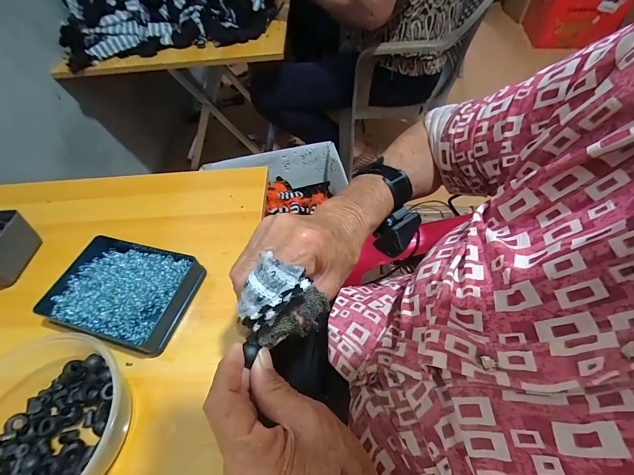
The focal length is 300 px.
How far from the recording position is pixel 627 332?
14.4 centimetres

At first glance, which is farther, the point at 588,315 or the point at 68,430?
the point at 68,430

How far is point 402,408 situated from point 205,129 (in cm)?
117.5

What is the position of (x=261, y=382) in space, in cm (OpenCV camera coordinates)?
(-3.6, 9.4, 19.4)

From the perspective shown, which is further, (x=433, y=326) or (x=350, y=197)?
(x=350, y=197)

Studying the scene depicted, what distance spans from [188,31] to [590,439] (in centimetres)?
98.6

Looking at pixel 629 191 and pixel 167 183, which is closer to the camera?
pixel 629 191

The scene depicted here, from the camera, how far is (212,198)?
1.452ft

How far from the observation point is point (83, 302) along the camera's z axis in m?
0.33

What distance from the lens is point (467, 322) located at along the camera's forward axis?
0.659 feet

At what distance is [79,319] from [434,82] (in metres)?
0.95

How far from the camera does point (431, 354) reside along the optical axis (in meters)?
0.19

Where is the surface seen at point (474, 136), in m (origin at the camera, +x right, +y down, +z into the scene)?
(0.151, -0.096, 0.286)

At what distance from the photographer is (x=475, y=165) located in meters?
0.30

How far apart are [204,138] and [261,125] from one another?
0.28 meters

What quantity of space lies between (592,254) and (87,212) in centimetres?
56.2

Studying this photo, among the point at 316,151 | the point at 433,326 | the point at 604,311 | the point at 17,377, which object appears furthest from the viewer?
the point at 316,151

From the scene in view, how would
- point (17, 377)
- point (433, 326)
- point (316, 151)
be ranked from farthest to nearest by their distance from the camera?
point (316, 151)
point (17, 377)
point (433, 326)

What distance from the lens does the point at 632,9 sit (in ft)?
4.38

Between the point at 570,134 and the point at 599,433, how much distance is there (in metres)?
0.17

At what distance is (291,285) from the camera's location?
0.614 feet

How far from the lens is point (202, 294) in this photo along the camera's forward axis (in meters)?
0.35

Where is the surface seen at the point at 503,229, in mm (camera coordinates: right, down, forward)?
(146, -6, 235)
